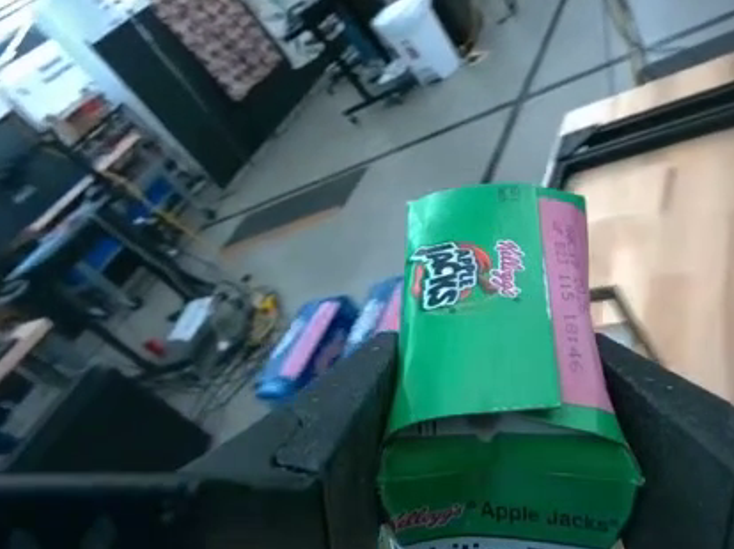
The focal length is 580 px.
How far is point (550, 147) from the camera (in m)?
2.748
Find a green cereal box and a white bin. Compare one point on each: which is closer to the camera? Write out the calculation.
Green cereal box: pixel (509, 479), depth: about 8.2 cm
White bin: pixel (406, 23), depth: about 415.9 cm
Comparison: 8.2 < 415.9
Answer: green cereal box
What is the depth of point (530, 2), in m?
4.535
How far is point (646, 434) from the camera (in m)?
0.079
